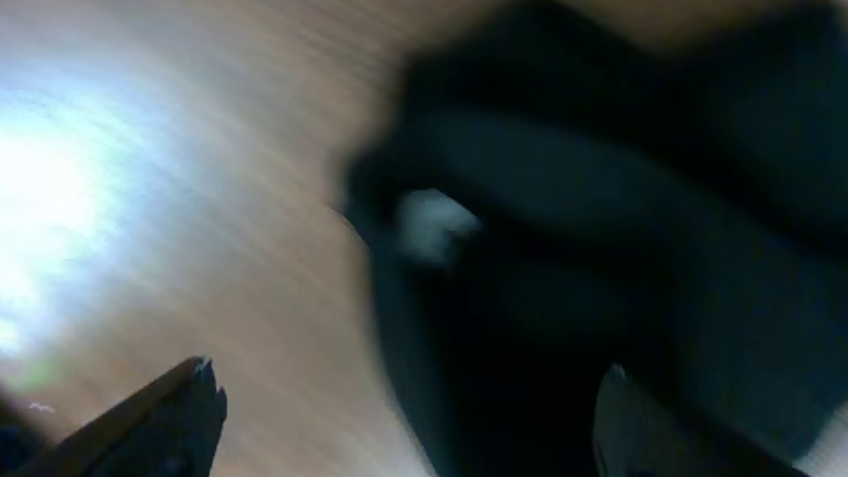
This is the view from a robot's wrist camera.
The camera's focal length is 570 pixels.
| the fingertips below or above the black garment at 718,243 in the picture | below |
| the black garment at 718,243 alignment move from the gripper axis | right by 13.2 cm; down by 5.4 cm |
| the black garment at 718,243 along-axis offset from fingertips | 13.8 cm |
